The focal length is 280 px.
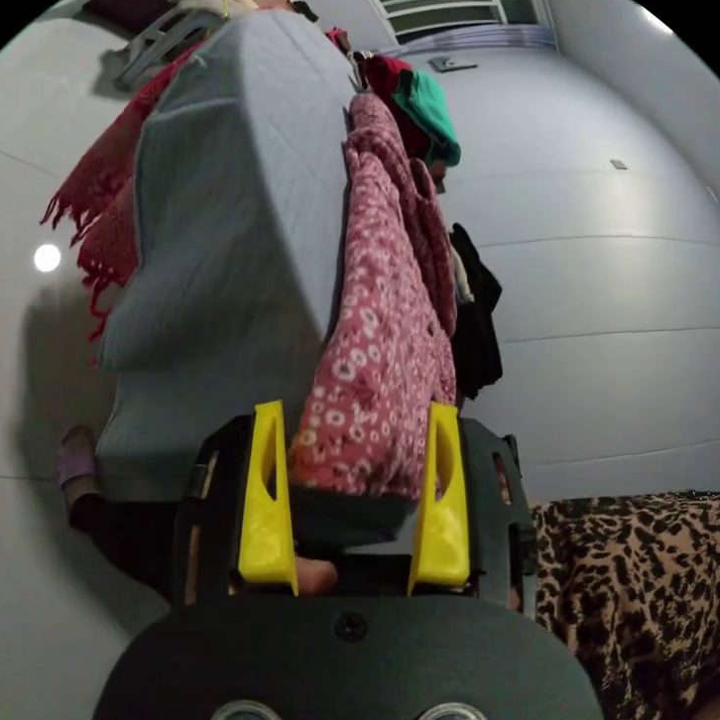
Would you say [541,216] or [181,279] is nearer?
[181,279]

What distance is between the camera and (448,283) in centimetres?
68.7

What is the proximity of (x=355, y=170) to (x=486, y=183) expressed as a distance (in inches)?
71.01

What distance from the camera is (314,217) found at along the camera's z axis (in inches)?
10.16

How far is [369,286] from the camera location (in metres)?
0.268

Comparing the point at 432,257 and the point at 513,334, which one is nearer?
the point at 432,257

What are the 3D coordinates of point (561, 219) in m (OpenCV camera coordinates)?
(1.223, -0.916, 1.383)

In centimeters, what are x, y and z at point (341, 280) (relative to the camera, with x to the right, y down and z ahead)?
(-1.9, -8.4, 29.2)

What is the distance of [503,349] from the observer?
137.8 centimetres

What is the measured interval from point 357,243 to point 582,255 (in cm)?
169.4

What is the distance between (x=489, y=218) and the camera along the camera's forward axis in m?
1.580

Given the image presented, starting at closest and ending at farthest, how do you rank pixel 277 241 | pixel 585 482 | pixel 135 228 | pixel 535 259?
1. pixel 277 241
2. pixel 135 228
3. pixel 585 482
4. pixel 535 259

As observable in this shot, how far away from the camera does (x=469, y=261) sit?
3.571 ft

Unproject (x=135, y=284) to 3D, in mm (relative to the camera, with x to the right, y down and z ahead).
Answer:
(-277, -108, 281)

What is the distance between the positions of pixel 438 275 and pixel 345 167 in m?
0.364

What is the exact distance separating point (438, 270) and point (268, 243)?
52.8 cm

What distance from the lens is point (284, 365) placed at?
0.266m

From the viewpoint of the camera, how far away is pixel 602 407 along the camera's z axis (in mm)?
1096

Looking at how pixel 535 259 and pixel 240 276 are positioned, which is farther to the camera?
pixel 535 259

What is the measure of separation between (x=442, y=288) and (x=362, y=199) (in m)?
0.408

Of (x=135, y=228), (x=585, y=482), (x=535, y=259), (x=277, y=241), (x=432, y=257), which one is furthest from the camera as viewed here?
(x=535, y=259)

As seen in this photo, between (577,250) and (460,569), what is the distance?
74.83 inches

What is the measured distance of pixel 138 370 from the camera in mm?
321
